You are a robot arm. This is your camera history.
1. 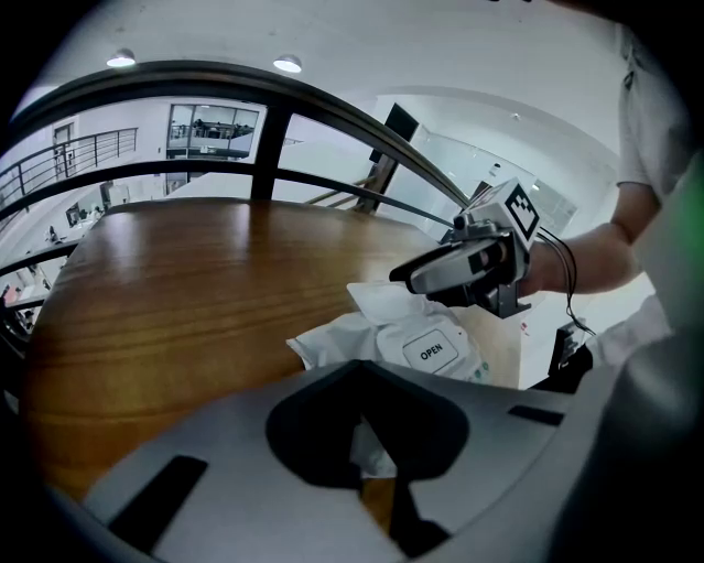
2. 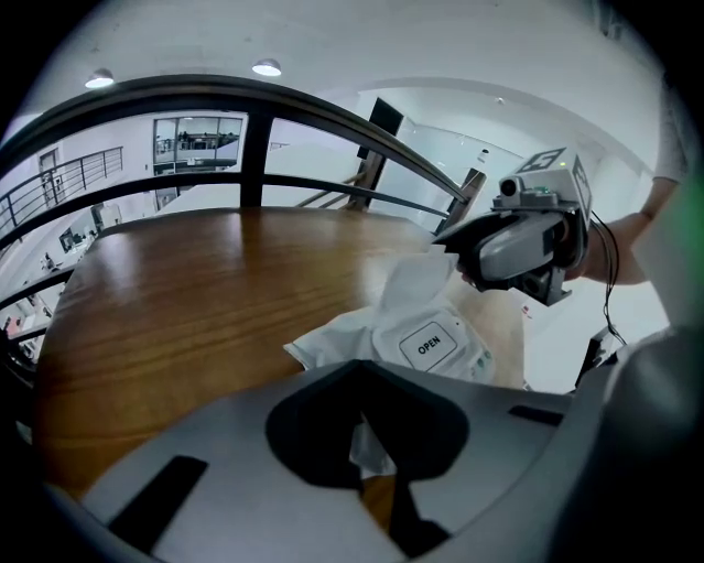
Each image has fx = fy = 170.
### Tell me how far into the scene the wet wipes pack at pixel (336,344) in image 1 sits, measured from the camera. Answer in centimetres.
11.8 centimeters

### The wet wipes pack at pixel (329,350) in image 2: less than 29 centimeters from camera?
yes

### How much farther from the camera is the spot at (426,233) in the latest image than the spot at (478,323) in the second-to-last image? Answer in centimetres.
35.6 centimeters

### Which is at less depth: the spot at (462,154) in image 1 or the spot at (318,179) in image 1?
the spot at (318,179) in image 1

